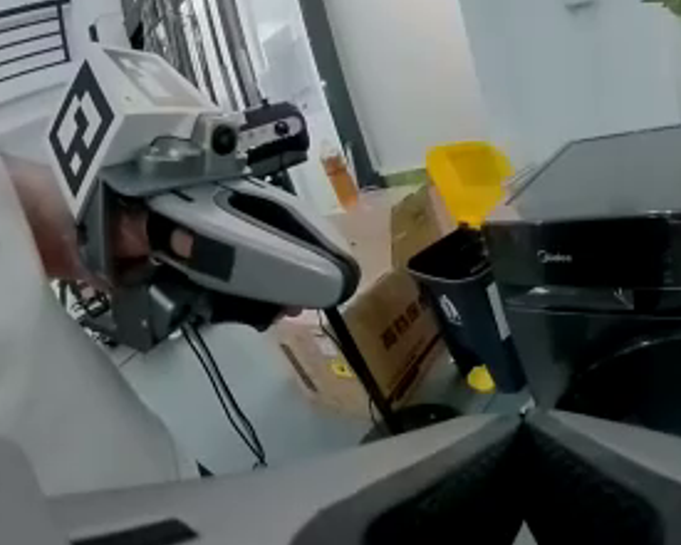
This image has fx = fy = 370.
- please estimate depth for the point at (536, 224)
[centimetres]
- 40.4cm
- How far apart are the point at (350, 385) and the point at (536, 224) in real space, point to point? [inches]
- 45.1in
